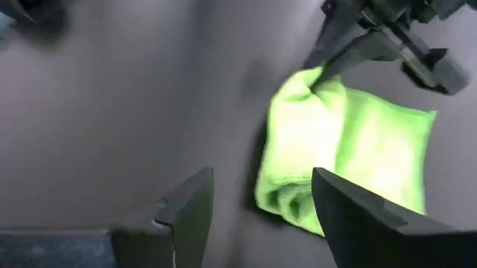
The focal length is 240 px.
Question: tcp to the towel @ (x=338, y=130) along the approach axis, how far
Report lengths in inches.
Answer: Approximately 4 inches

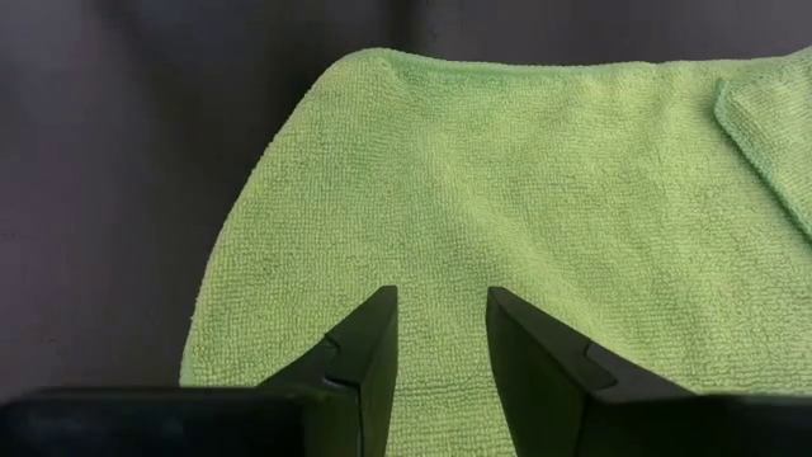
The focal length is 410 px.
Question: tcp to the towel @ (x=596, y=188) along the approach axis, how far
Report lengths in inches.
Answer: Approximately 3 inches

